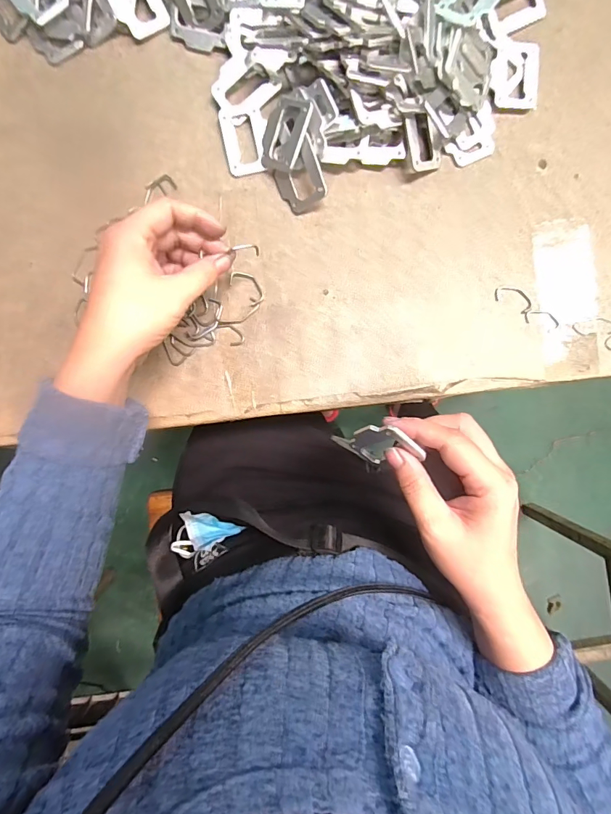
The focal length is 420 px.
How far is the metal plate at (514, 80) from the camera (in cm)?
34.4
